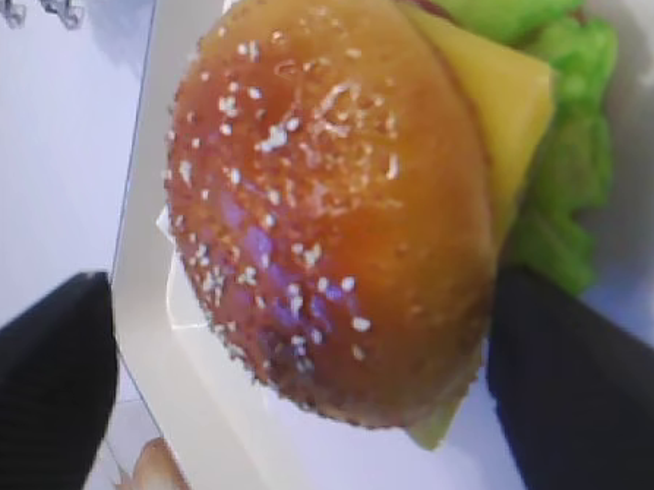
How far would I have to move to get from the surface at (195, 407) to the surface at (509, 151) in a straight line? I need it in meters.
Around 0.242m.

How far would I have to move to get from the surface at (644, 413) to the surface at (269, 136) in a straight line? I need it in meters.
Around 0.073m.

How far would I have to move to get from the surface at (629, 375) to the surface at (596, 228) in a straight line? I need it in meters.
Around 0.085m.

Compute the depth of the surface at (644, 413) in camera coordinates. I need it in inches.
Around 3.0in.

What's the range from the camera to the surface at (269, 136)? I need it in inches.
The camera is 4.9in from the surface at (269, 136).

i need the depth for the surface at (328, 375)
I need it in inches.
I'd say 5.2in.

